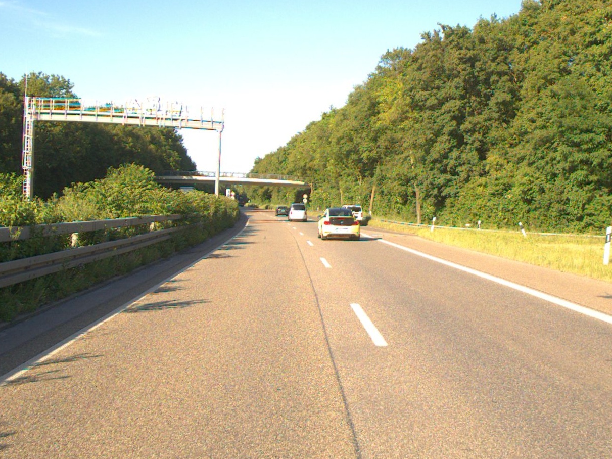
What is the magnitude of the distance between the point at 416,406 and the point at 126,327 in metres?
5.15

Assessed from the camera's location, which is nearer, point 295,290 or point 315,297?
point 315,297

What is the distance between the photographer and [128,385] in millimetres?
7110

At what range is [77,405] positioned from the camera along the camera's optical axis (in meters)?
6.36

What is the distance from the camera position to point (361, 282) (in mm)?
16956

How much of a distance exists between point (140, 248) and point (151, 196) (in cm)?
658

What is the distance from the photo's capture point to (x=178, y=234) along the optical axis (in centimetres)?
2697

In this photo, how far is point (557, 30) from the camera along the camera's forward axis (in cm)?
5430

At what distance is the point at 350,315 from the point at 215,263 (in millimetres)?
10788

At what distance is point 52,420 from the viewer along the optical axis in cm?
593

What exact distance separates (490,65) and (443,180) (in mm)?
8721

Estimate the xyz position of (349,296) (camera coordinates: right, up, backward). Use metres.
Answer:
(0.76, -1.11, -14.19)

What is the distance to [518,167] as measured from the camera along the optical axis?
55.7 meters

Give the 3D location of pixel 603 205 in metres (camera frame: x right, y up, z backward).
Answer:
(16.99, 1.28, -46.05)

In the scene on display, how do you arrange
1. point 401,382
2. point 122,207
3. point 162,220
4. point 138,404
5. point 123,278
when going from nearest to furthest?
point 138,404
point 401,382
point 123,278
point 122,207
point 162,220

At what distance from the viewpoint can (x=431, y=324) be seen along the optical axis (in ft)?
35.9

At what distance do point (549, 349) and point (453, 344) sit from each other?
1.06 meters

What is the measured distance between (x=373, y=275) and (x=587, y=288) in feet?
16.0

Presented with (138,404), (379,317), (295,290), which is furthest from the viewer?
(295,290)

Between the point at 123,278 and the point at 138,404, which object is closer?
the point at 138,404

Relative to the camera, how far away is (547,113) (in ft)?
172

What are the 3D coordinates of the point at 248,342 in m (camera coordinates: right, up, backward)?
(-0.65, -1.21, -9.26)

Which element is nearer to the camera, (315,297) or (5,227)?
(5,227)
